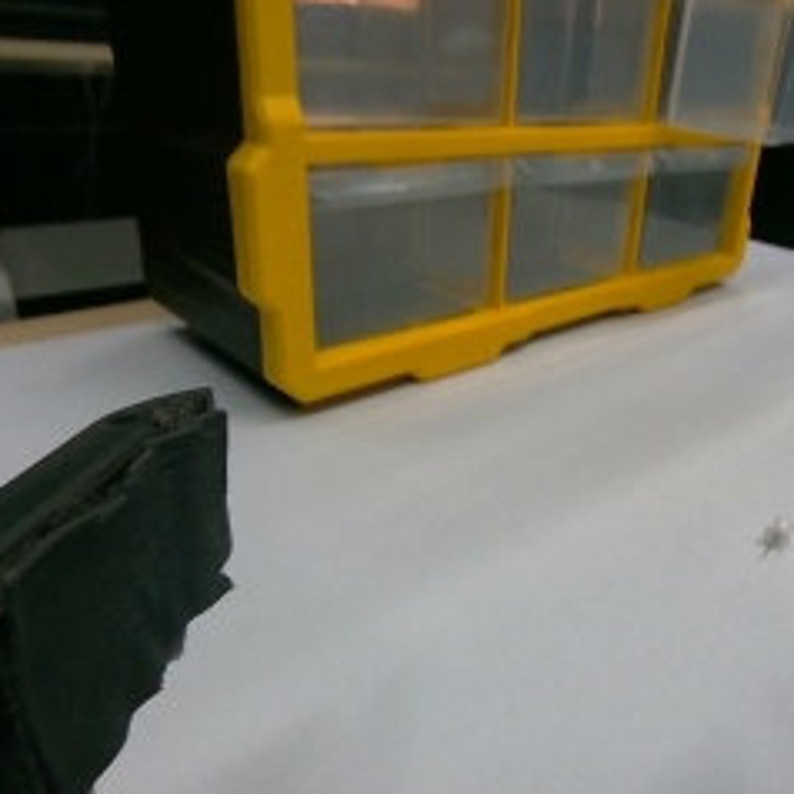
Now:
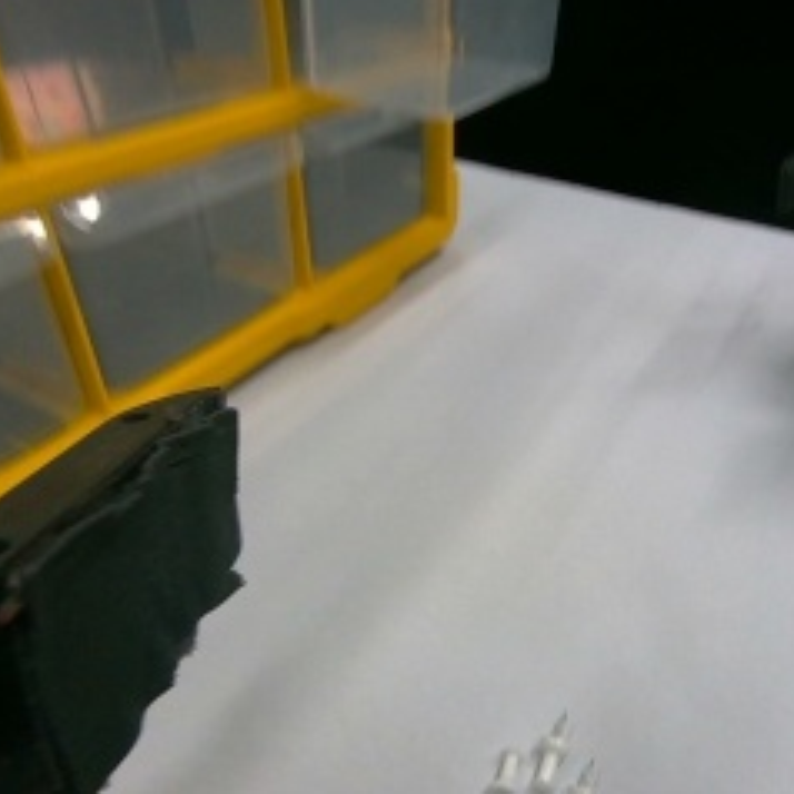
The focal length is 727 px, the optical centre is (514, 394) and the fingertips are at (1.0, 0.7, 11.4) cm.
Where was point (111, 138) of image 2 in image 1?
[551, 127]
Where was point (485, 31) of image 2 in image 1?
out of view
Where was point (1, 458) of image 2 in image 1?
[428, 319]
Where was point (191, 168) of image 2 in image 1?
[588, 158]
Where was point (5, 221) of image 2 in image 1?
[485, 159]
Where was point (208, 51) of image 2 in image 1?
[595, 102]
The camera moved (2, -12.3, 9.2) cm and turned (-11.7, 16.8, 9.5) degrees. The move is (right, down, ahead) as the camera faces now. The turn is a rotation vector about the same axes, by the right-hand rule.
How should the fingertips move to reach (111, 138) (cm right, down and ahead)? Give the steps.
In image 1: (551, 127)
Lens distortion: small
Without the rotation = (551, 127) rotated by (11.7, -16.8, -9.5) degrees = (261, -57)
Shift in y = -57 - 138 = -195 px
Pixels from centre = -57 - 394 = -451 px
Depth = (focal length * move down - pixels from centre * move ahead) / shift = (727 * (-12.3) - (-451) * 9.2) / (-195) = (-8942.1 - (-4149.2)) / (-195) = -4792.9 / (-195) = 24.6 cm
Right of the camera ≈ -13.8 cm
Down from the camera ≈ -8.8 cm
From the fingertips = (right, down, depth) - fingertips = (-13.8, -8.8, 24.6) - (1.0, 0.7, 11.4) = (-14.8, -9.5, 13.2) cm
Between the fingers? no
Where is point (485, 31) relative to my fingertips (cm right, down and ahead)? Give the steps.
In image 1: out of view, so can't triangulate
Estimated depth ≈ 30.3 cm
Right of the camera ≈ -1.2 cm
Down from the camera ≈ -15.3 cm
From the fingertips = (right, down, depth) - fingertips = (-1.2, -15.3, 30.3) - (1.0, 0.7, 11.4) = (-2.2, -16.0, 18.9) cm
Between the fingers? no
